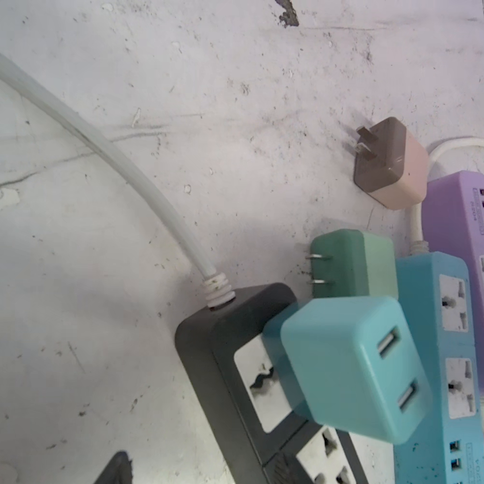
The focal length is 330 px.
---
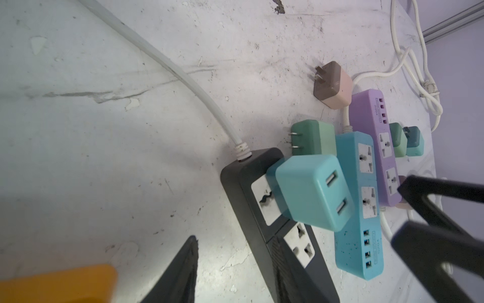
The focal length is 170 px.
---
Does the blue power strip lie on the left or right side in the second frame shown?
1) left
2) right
2
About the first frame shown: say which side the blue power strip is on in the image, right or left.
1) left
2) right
2
